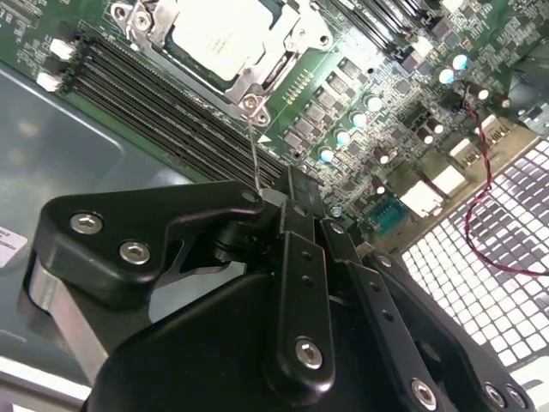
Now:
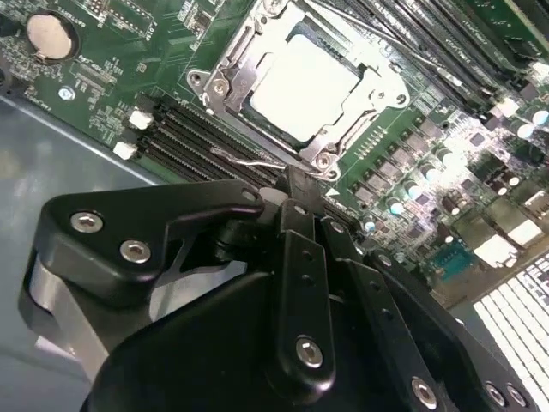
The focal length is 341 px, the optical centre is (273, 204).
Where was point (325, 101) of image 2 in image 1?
[246, 38]
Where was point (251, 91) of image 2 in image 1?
[173, 25]
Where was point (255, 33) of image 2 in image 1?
out of view
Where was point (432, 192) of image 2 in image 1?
[364, 142]
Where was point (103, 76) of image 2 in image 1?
[27, 7]
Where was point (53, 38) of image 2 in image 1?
out of view
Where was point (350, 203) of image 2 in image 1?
[283, 152]
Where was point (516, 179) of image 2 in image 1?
[441, 127]
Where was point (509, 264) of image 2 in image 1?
[435, 213]
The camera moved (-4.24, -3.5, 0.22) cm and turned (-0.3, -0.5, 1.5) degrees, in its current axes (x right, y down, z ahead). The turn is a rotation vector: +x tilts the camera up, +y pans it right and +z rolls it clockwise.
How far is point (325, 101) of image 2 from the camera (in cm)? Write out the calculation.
Match in image 1: (246, 38)
Lens distortion: small
Corrected for the turn = (246, 38) rotated by (0.3, 0.5, -1.5) degrees = (245, 37)
Parallax in x = 245 - 325 = -80 px
Pixels from centre = 245 - 273 = -28 px
Depth = (focal length * move right - pixels from centre * move ahead) / parallax = (341 * (-4.24) - (-28) * 0.22) / (-80) = (-1445.84 - (-6.16)) / (-80) = -1439.68 / (-80) = 18.0 cm
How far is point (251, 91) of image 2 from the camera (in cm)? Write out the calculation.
Match in image 1: (173, 25)
Lens distortion: small
Corrected for the turn = (173, 25) rotated by (0.3, 0.5, -1.5) degrees = (171, 26)
Parallax in x = 171 - 251 = -80 px
Pixels from centre = 171 - 273 = -102 px
Depth = (focal length * move right - pixels from centre * move ahead) / parallax = (341 * (-4.24) - (-102) * 0.22) / (-80) = (-1445.84 - (-22.44)) / (-80) = -1423.4 / (-80) = 17.8 cm
